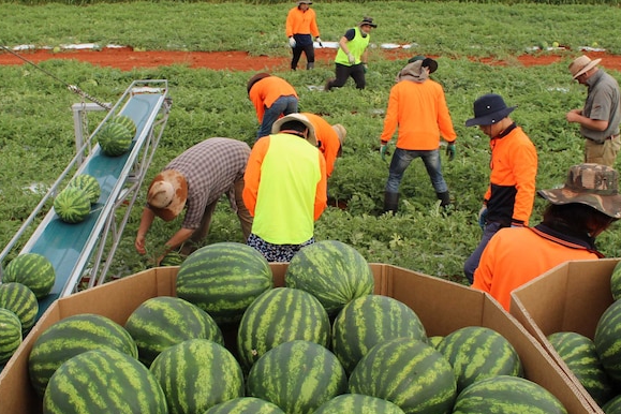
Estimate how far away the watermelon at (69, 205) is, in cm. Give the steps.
Endpoints: (72, 186), (72, 224)
Real span ~ 27.3 cm
Span in pixels = 224 - 186 = 38 px
Focal length ~ 680 px
Depth = focal length * real span / span in pixels = 680 * 27.3 / 38 = 488.5 cm
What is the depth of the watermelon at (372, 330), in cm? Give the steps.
Endpoints: (333, 351), (417, 315)
Real span ~ 26.7 cm
Span in pixels = sqrt((417 - 333)**2 + (351 - 315)**2) = 91 px
Depth = focal length * real span / span in pixels = 680 * 26.7 / 91 = 199.5 cm
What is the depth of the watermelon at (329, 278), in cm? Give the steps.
Endpoints: (303, 247), (370, 294)
Real span ~ 27.2 cm
Span in pixels = sqrt((370 - 303)**2 + (294 - 247)**2) = 82 px
Depth = focal length * real span / span in pixels = 680 * 27.2 / 82 = 225.6 cm
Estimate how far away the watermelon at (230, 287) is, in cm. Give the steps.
Endpoints: (175, 282), (273, 283)
Real span ~ 32.4 cm
Span in pixels = sqrt((273 - 175)**2 + (283 - 282)**2) = 98 px
Depth = focal length * real span / span in pixels = 680 * 32.4 / 98 = 224.8 cm
